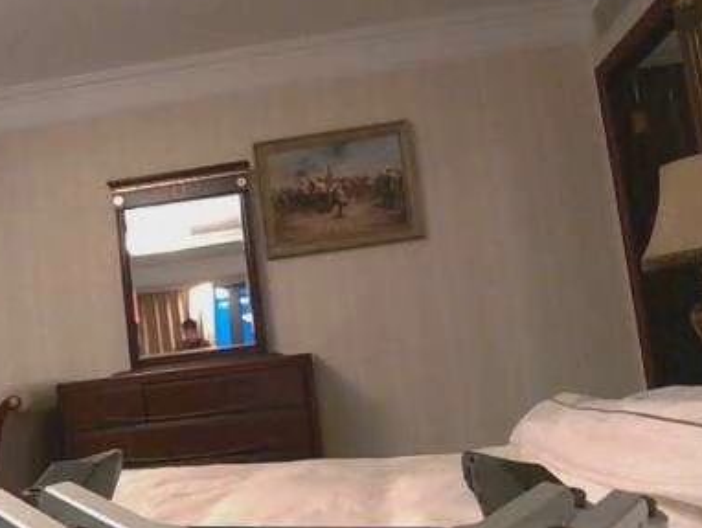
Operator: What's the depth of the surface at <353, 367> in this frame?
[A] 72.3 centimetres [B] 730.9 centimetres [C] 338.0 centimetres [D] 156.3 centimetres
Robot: C
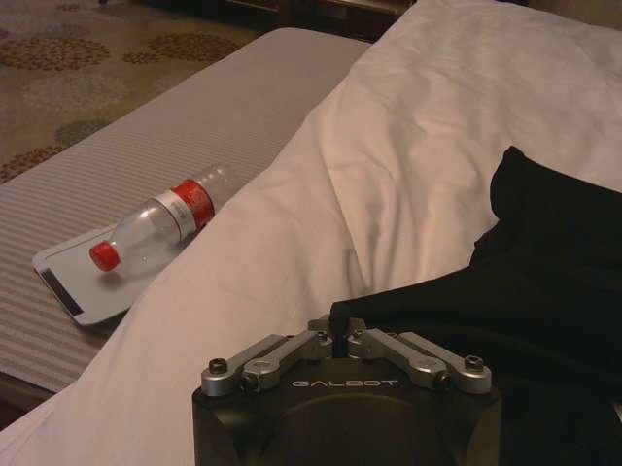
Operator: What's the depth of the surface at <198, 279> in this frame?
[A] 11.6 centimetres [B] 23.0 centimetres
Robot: B
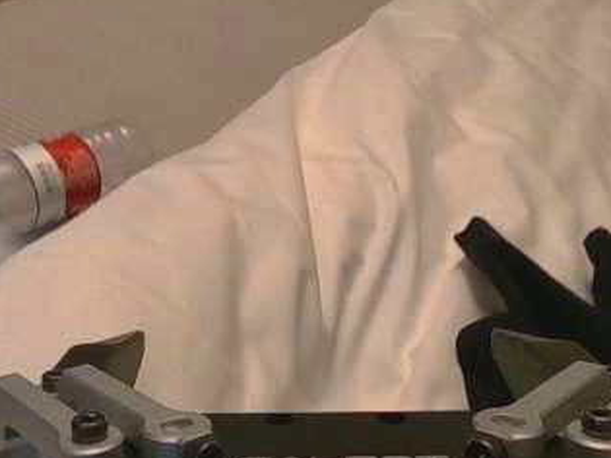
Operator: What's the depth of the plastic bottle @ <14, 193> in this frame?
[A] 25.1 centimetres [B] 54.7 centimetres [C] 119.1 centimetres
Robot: B
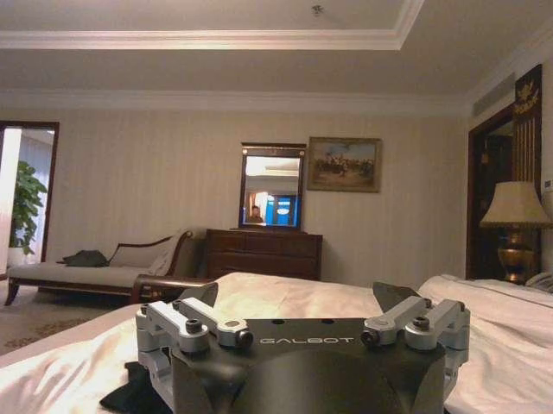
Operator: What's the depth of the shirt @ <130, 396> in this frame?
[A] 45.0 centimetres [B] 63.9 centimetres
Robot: A
